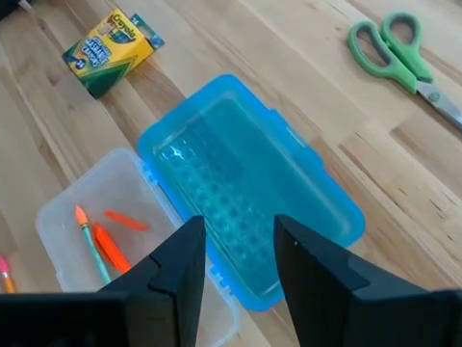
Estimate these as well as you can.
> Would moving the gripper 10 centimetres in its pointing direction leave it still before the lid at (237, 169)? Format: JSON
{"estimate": true}
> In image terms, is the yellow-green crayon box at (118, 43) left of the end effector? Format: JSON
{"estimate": true}
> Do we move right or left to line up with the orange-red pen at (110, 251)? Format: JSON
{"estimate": "left"}
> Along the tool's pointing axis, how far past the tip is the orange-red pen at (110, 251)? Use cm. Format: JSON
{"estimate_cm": 19.2}
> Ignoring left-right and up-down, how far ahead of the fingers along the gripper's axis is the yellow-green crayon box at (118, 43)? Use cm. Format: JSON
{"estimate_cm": 33.4}
